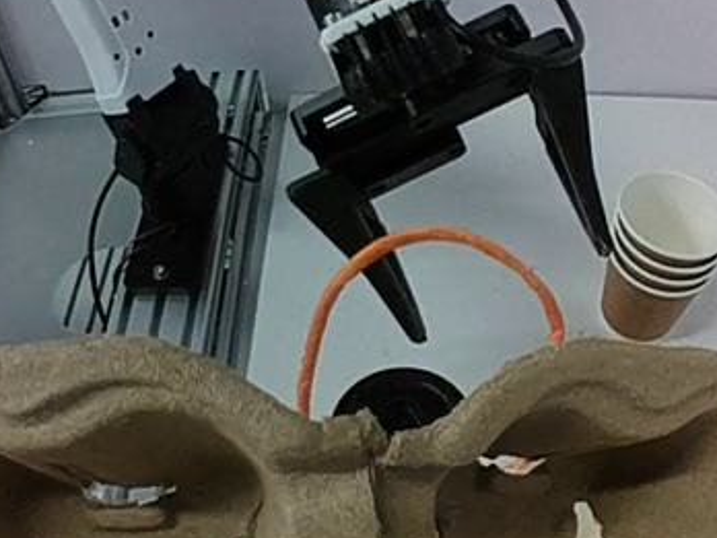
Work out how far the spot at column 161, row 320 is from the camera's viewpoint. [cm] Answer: The spot at column 161, row 320 sits about 59.4 centimetres away.
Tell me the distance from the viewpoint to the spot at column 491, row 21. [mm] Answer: About 264 millimetres.
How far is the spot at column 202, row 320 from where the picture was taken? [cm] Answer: About 58.9 centimetres.
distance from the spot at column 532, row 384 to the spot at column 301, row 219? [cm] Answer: About 57.3 centimetres.
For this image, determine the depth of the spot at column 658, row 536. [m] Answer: 0.142 metres, roughly.
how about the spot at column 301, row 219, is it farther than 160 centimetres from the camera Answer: No
